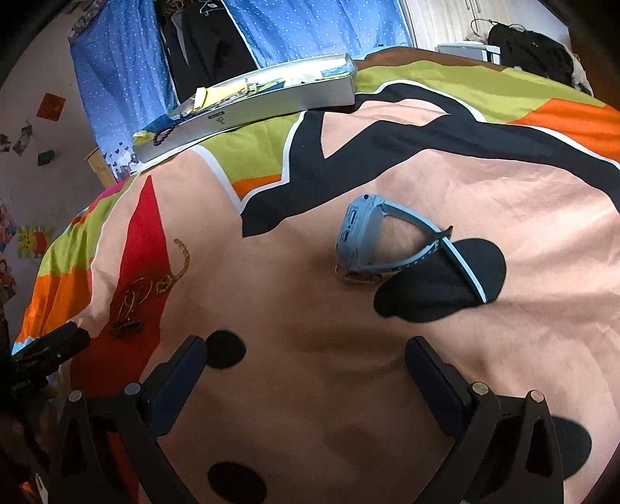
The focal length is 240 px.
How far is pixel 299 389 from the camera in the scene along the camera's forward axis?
0.373ft

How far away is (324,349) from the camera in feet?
0.422

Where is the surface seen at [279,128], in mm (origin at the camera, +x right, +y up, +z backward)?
(-30, 160, -233)

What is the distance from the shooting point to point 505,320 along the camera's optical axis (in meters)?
0.100

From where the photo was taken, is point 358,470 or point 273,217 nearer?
point 358,470

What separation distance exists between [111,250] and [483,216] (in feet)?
1.390

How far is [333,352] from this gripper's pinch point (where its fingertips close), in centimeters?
1.7

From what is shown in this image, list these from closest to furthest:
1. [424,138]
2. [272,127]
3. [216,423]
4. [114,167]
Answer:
[216,423], [424,138], [272,127], [114,167]

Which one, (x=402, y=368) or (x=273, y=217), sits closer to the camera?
(x=402, y=368)

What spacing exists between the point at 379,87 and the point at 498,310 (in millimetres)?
315

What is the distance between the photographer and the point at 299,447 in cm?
9.1

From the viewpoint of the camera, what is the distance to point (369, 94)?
0.251 m

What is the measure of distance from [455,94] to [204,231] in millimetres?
368

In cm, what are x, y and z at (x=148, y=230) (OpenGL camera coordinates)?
(-20.6, 5.2, -25.8)

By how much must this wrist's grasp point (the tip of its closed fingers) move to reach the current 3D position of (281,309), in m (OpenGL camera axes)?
(-0.018, 0.010, -0.028)

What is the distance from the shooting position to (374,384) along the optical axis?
0.337ft

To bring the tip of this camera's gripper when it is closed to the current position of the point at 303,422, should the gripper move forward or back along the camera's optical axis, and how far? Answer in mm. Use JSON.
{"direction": "back", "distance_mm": 28}

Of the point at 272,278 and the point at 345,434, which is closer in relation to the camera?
the point at 345,434

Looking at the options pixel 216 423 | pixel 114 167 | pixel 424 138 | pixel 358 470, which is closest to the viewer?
pixel 358 470

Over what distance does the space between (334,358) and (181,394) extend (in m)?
0.080

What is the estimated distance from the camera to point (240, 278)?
182 millimetres

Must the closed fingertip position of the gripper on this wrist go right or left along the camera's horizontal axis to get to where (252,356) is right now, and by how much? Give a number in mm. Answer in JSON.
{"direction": "left", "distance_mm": 31}

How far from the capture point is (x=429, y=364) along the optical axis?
0.267 feet

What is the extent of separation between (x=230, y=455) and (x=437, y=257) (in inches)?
6.80

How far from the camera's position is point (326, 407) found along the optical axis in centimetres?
10.5

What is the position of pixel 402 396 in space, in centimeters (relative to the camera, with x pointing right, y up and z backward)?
(4.4, -5.8, -9.3)

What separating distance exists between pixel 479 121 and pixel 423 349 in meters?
0.279
